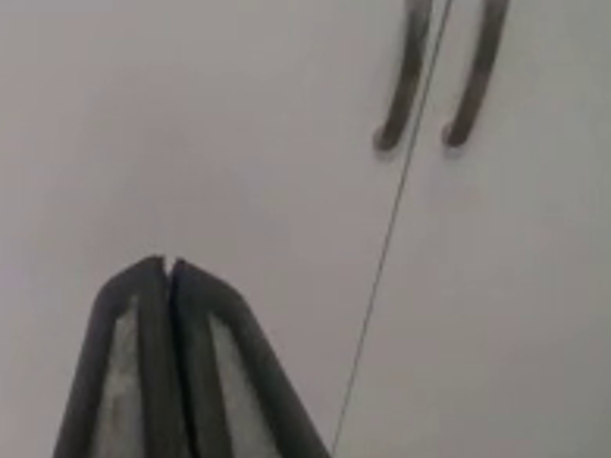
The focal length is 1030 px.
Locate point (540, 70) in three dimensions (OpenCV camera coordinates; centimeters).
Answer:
(10.7, -7.4, 53.6)

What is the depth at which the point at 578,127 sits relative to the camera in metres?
0.565

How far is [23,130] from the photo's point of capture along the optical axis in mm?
465

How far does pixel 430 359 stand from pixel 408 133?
16.8 cm

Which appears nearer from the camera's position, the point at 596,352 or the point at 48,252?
the point at 48,252

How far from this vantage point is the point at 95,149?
48.3 cm

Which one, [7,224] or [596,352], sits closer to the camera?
[7,224]

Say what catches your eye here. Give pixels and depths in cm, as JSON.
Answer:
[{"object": "handles", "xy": [408, 64], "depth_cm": 50.0}]

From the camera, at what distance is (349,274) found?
0.583m

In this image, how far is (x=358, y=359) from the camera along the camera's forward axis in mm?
629

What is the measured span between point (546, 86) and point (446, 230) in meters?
0.089

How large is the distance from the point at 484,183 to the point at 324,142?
0.097 meters

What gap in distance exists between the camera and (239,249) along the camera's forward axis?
1.800 feet

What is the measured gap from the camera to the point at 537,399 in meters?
0.694

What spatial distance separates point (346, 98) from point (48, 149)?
0.468ft

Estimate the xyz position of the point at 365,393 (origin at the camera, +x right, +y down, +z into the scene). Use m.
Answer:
(0.034, 0.102, 0.649)

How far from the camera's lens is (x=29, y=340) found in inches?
21.41

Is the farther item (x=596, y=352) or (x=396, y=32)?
(x=596, y=352)
